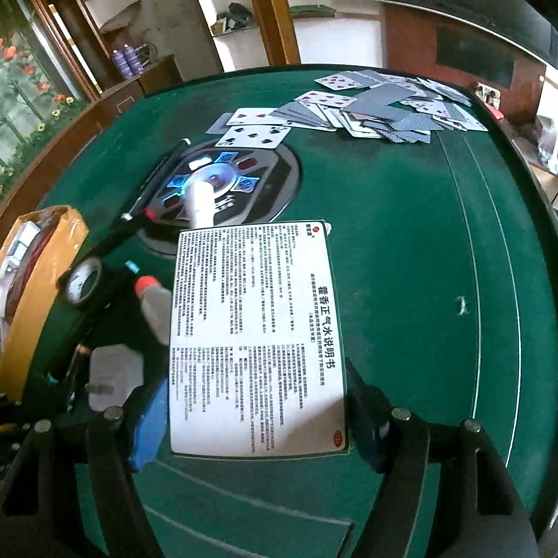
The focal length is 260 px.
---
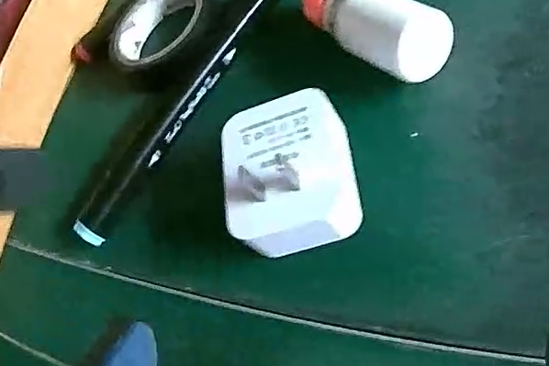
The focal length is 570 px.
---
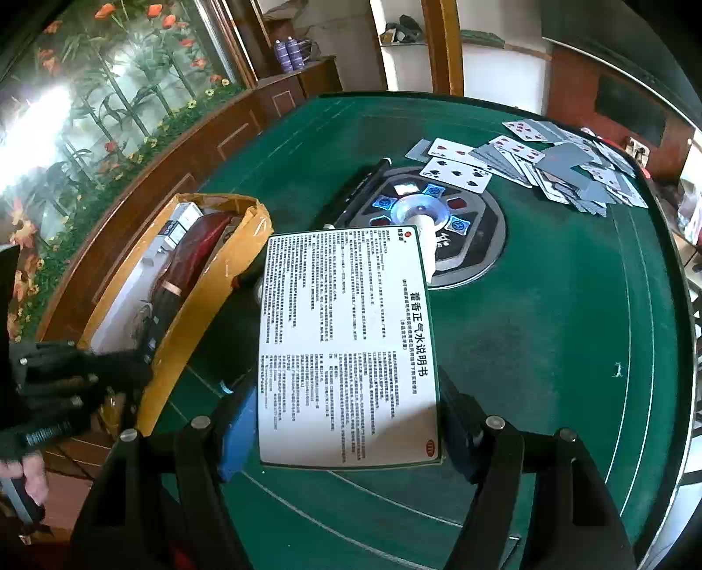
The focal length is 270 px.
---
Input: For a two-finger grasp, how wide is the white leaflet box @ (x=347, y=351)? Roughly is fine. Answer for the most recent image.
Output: 7 centimeters
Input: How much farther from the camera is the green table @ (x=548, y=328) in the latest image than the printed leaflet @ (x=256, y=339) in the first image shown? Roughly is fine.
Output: 9 centimeters
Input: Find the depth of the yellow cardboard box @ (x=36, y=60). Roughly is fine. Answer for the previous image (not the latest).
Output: 26 centimeters
